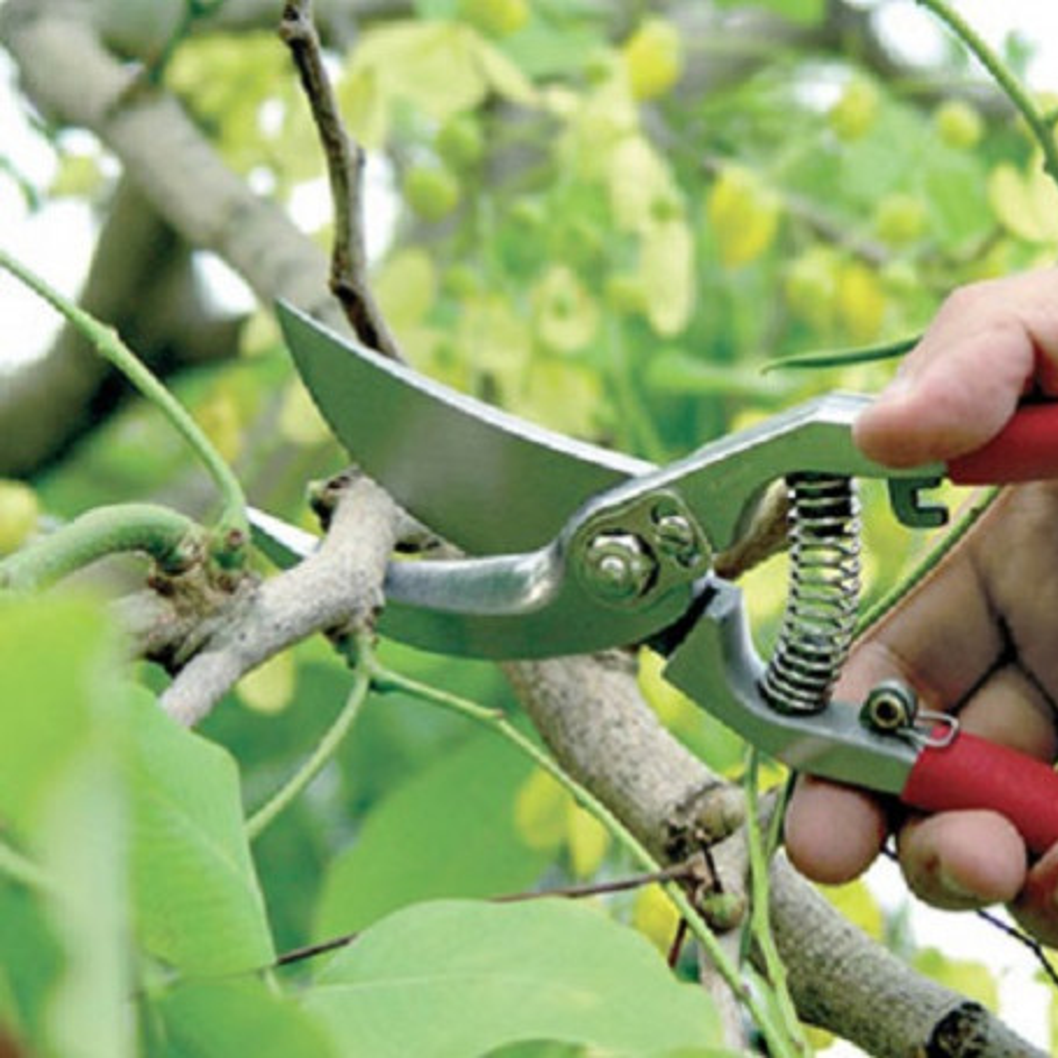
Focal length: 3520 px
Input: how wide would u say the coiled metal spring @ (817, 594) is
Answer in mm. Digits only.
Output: 11
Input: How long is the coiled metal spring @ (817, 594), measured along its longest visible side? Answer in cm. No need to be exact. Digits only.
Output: 4
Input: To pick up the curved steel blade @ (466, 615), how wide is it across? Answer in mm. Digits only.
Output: 16
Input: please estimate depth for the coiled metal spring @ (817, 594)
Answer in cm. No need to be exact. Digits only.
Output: 58
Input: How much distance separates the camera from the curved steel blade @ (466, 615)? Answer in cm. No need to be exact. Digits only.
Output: 59
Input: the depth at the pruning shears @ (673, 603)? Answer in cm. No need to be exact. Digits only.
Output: 60
